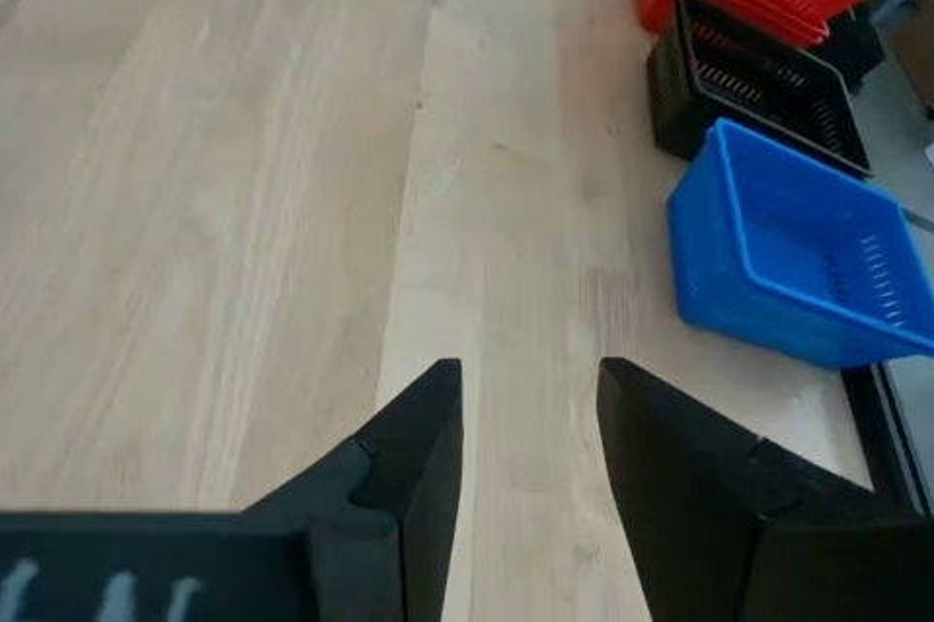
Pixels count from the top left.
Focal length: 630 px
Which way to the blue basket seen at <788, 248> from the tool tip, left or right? right
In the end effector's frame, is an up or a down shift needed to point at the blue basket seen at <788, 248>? down
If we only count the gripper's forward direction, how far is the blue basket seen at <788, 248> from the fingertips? 12.1 inches
